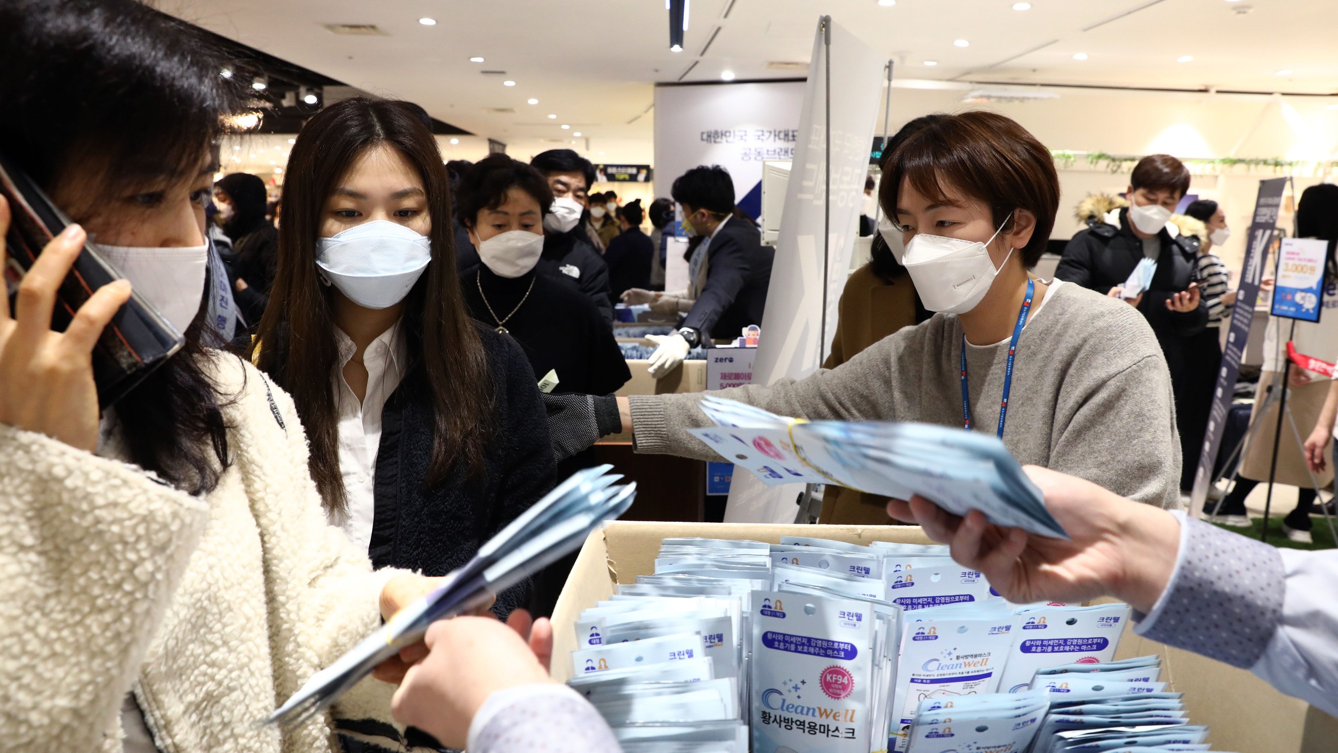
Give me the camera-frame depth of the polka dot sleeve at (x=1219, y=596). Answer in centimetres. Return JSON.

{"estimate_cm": 81.3}

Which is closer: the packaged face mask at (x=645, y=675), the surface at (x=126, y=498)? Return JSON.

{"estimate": "surface at (x=126, y=498)"}

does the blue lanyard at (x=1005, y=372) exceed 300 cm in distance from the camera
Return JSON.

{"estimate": false}

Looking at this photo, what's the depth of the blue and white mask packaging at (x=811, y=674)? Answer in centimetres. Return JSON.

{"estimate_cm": 100.4}

